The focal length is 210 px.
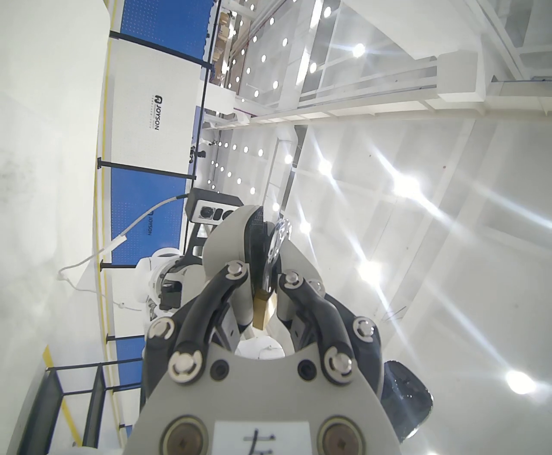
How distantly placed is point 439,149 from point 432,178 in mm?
619

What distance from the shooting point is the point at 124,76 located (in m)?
2.158

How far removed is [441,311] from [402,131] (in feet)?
13.351

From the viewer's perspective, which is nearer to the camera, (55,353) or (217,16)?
(55,353)

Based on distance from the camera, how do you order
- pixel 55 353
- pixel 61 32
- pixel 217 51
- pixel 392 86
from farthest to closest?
pixel 217 51, pixel 392 86, pixel 55 353, pixel 61 32

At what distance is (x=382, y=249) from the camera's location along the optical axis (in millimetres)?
5129

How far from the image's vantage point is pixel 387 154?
5113mm

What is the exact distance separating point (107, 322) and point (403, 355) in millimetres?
5996

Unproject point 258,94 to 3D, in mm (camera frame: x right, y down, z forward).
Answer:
(-385, -5720, 8682)

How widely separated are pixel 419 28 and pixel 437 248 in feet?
12.390

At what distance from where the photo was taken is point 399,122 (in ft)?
15.874

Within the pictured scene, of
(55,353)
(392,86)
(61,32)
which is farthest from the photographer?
(392,86)

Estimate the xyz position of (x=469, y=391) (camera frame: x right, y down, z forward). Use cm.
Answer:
(351.9, 285.5, 316.6)

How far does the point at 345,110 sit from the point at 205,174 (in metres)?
5.814

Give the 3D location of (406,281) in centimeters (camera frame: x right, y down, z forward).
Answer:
(314.0, 123.3, 457.5)

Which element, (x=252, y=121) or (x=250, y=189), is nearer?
(x=252, y=121)

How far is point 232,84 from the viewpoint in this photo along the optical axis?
9164 millimetres

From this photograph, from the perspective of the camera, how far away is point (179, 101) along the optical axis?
245.5 cm

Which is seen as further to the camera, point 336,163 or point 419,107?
point 336,163

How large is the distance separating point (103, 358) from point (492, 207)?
7263 mm

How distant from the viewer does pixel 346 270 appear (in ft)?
19.625

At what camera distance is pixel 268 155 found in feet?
28.295

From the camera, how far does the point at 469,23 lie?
6.847 ft
